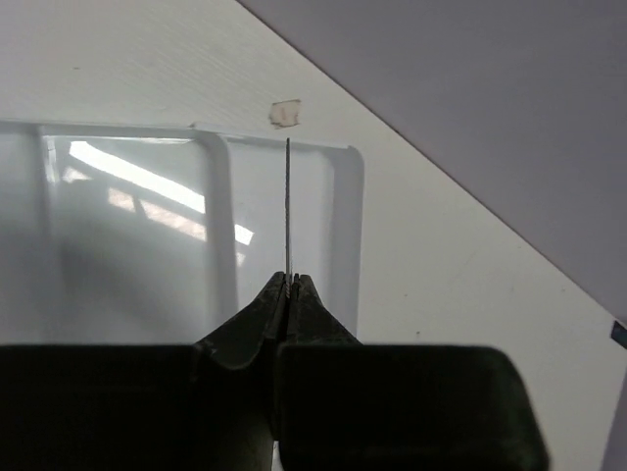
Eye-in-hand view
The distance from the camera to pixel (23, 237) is 22.5 cm.
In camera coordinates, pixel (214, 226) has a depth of 28.3 cm.
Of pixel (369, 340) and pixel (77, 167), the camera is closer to pixel (77, 167).
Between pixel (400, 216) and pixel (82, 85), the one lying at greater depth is pixel (400, 216).
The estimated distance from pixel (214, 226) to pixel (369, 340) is 19.4 cm.
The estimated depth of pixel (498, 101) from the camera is 27.5 cm.
